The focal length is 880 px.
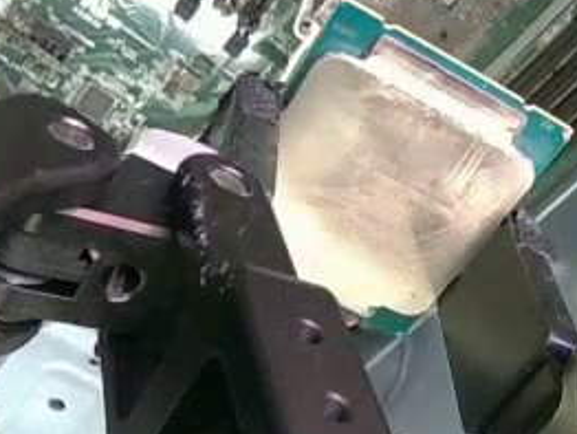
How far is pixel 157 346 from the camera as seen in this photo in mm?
108

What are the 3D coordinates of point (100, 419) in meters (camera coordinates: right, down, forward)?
(-0.068, 0.074, 0.318)

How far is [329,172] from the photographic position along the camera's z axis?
0.471 feet

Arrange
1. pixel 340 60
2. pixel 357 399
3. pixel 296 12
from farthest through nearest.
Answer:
pixel 296 12 → pixel 340 60 → pixel 357 399

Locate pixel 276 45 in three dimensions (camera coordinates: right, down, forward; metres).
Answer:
(-0.004, -0.063, 0.322)

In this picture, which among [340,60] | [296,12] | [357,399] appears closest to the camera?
[357,399]

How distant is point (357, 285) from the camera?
0.156 metres

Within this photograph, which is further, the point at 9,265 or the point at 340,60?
the point at 340,60

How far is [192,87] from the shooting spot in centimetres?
33.1

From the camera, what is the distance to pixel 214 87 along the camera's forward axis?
0.333 m

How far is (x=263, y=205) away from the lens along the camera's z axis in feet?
0.367

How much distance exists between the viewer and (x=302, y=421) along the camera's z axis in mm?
74

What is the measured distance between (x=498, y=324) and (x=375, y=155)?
0.110ft

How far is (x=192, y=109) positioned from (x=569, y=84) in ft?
0.465

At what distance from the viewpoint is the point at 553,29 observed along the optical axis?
1.025 ft

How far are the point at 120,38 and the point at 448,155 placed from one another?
21.0cm

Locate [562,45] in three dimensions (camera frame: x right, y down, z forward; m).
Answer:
(0.099, -0.062, 0.313)

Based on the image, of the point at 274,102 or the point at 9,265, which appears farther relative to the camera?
the point at 274,102

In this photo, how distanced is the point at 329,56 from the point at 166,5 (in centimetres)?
19.6

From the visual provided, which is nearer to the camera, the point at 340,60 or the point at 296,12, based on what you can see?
the point at 340,60

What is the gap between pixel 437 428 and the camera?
0.330 m

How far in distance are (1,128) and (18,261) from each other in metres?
0.015
